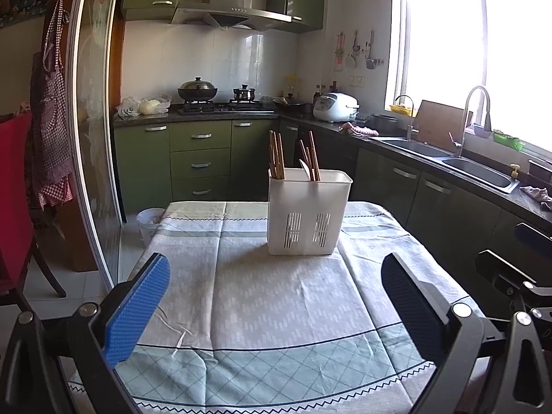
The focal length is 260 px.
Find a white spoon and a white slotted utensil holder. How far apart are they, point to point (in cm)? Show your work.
White spoon: pixel (305, 168), depth ~ 46.6 cm
White slotted utensil holder: pixel (308, 212), depth ~ 44.2 cm
Difference across the image ~ 7.7 cm
Depth difference = 46.6 - 44.2 = 2.4 cm
Straight-line distance = sqrt(difference across the image**2 + depth difference**2) = sqrt(7.7**2 + 2.4**2) = 8.1 cm
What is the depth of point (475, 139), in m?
1.131
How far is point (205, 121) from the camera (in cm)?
175.1
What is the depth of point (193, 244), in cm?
48.8
